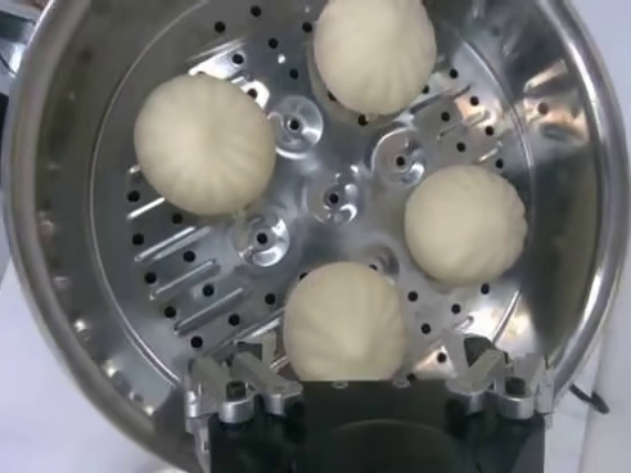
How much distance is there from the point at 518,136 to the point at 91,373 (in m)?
0.276

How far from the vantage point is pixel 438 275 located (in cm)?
24.7

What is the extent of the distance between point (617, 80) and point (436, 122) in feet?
1.089

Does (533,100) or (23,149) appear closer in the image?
(23,149)

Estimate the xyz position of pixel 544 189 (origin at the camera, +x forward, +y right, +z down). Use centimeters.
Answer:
(26.3, 14.7, -3.0)

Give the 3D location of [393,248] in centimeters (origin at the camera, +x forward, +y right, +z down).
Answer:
(27.1, 5.1, 0.8)

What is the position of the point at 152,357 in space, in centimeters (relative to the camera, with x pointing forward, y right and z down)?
(24.3, -9.2, 6.9)

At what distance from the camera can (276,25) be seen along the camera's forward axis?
26.8cm

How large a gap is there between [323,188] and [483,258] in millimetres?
105

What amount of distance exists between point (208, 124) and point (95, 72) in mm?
73

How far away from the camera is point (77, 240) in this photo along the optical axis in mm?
227

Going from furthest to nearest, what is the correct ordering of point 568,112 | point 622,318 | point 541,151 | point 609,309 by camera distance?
point 622,318
point 541,151
point 568,112
point 609,309

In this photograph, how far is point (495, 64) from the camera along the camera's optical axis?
0.268 m

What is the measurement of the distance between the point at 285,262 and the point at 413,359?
108 mm

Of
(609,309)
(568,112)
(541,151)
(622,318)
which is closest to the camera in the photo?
(609,309)

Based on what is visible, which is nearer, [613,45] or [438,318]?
[438,318]

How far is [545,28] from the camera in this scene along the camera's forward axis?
0.746 ft

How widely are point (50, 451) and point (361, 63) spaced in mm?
406

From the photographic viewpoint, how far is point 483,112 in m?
0.281

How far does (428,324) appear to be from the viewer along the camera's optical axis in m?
0.279

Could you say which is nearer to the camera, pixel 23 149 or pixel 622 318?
pixel 23 149

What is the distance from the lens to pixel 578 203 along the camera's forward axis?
0.777ft

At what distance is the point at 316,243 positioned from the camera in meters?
0.265
